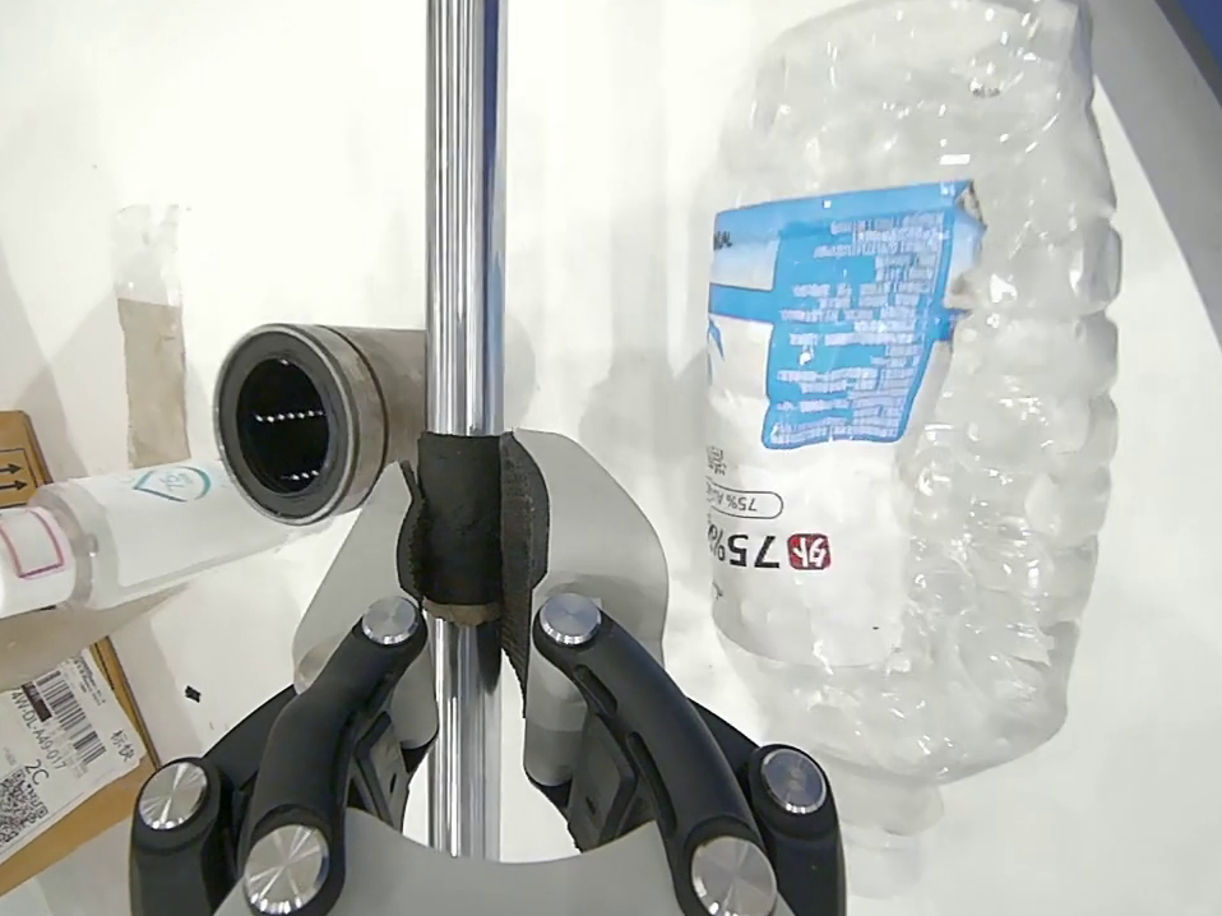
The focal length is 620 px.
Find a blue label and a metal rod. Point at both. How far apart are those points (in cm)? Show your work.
Blue label: pixel (847, 277), depth ≈ 9.9 cm
Metal rod: pixel (467, 202), depth ≈ 10.9 cm
Offset in the image plane ≈ 6.7 cm
Depth offset = 10.9 - 9.9 = 1.0 cm
Straight-line distance = √(offset in the image plane² + depth offset²) = √(6.7² + 1.0²) = 6.8 cm
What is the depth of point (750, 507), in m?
0.118
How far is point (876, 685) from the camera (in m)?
0.116
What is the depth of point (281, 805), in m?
0.064
